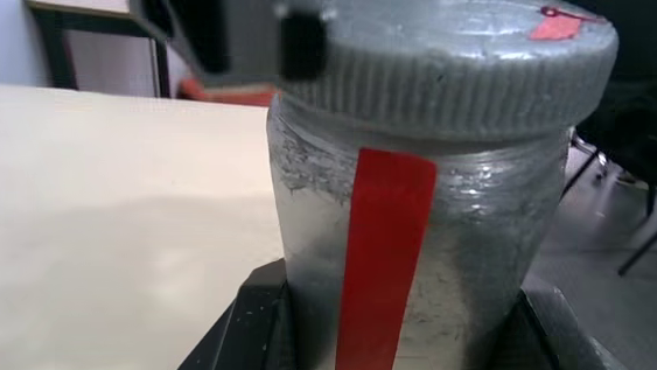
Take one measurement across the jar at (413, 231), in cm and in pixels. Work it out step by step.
True size ≈ 4.0 cm
Opposite edges: (272, 177), (523, 274)
Size in pixels = √((523 − 272)² + (274 − 177)²) = 269 px
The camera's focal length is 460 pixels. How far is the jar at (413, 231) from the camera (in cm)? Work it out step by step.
Depth = focal length × true size ÷ size in pixels = 460 × 4.0 ÷ 269 = 6.8 cm
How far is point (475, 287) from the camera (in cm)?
6.5
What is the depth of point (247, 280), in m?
0.080
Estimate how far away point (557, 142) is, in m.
0.060
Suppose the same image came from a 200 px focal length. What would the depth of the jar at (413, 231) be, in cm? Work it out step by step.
Depth = focal length × true size ÷ size in pixels = 200 × 4.0 ÷ 269 = 3.0 cm
